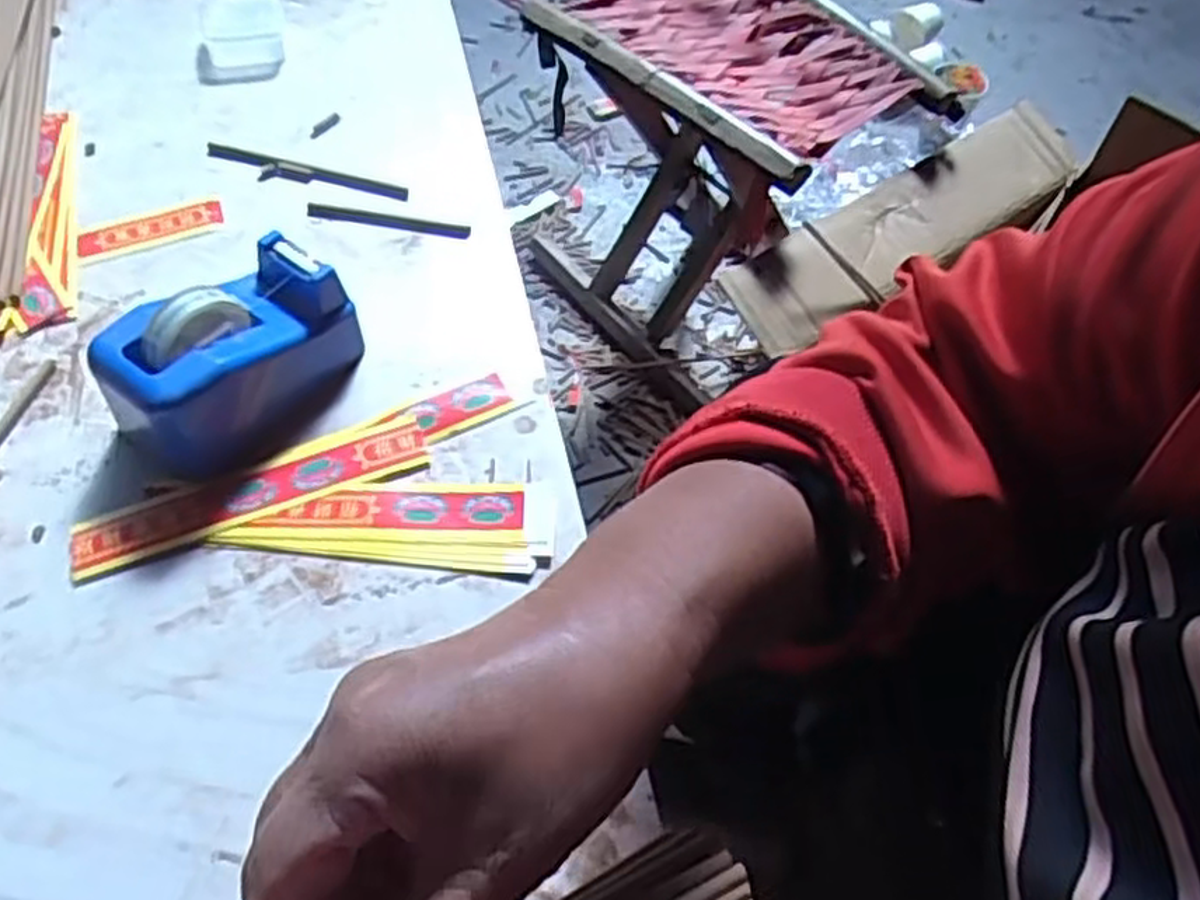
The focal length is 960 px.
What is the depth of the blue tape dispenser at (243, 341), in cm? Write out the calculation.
Edge pixels: (117, 431), (352, 302)
Real size ~ 11.2 cm
Size in pixels = sqrt((352 - 117)**2 + (431 - 302)**2) = 268 px
Distance = focal length * real size / size in pixels = 960 * 11.2 / 268 = 40.1 cm
